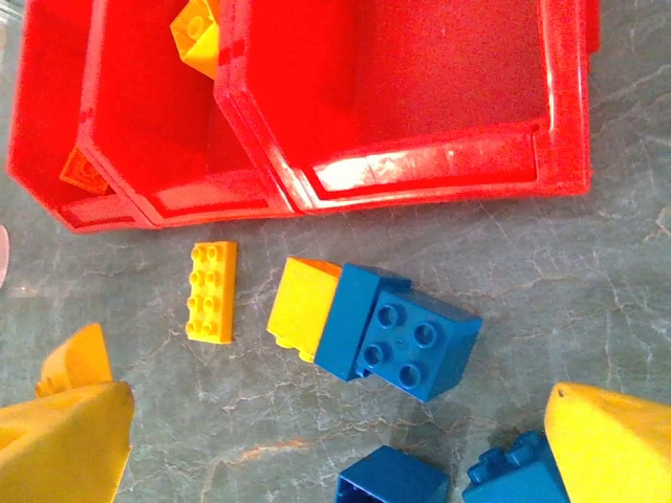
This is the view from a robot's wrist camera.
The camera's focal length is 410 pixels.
What is the real-world size of the yellow lego located at (213, 277) at its longest?
Approximately 63 mm.
Now determine: the studded blue brick located at (388, 476) or the yellow lego located at (213, 277), which is farther from the camera?
The yellow lego is farther.
